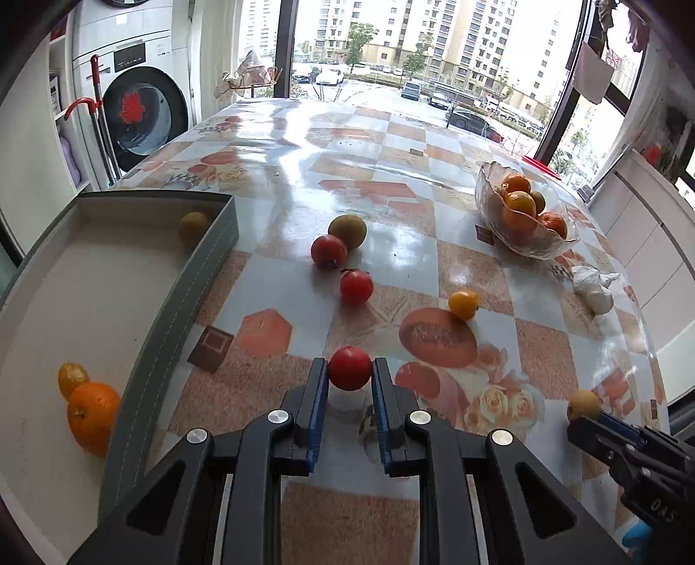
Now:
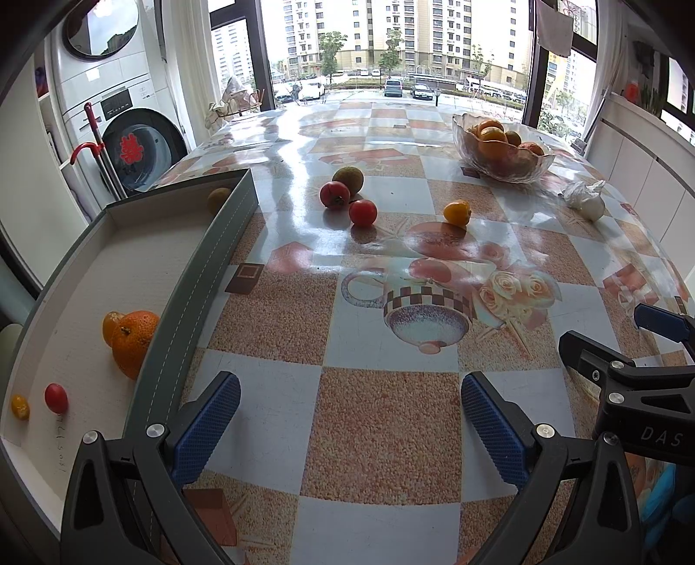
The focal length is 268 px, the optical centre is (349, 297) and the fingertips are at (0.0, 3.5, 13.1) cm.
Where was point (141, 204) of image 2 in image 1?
[113, 203]
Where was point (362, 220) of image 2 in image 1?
[354, 297]
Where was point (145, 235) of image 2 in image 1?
[113, 243]
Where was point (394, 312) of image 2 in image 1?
[370, 431]
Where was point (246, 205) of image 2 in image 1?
[224, 242]
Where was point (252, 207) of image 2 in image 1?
[230, 243]
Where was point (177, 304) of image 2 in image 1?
[138, 384]
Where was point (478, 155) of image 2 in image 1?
[498, 221]
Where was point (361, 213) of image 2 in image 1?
[354, 289]
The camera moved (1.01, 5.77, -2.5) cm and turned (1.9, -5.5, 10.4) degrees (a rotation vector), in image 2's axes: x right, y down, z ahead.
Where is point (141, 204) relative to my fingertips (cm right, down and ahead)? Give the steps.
Same point in image 1: (113, 203)
Lens distortion: too large to triangulate
Depth by eye ≈ 20.8 cm
Right of the camera ≈ -22.1 cm
Down from the camera ≈ -9.8 cm
Offset = (right, down, depth) − fingertips = (-22.1, -9.8, 20.8) − (0.0, 3.5, 13.1) = (-22.1, -13.3, 7.7) cm
Is that point where the fingertips would close? no
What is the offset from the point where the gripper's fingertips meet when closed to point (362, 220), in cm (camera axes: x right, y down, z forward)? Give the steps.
Same point in image 1: (354, 297)
Lens distortion: small
With the camera's turn undone = (354, 297) rotated by (-1.9, 5.5, -10.4) degrees = (380, 303)
Disparity in y = 303 − 220 = 83 px
Pixels from centre = 303 − 297 = 6 px
Depth = (focal length × move down − pixels from centre × move ahead) / disparity = (268 × 5.77 − 6 × (-2.5)) / 83 = (1546.36 − (-15)) / 83 = 1561.36 / 83 = 18.8 cm
Right of the camera = (x − centre x) × depth / focal length = (362 − 349) × 18.8 / 268 = 0.9 cm
Down from the camera = (y − centre y) × depth / focal length = (220 − 297) × 18.8 / 268 = -5.4 cm
Offset = (right, down, depth) − fingertips = (0.9, -5.4, 18.8) − (0.0, 3.5, 13.1) = (0.9, -8.9, 5.7) cm
Is that point where the fingertips would close? no
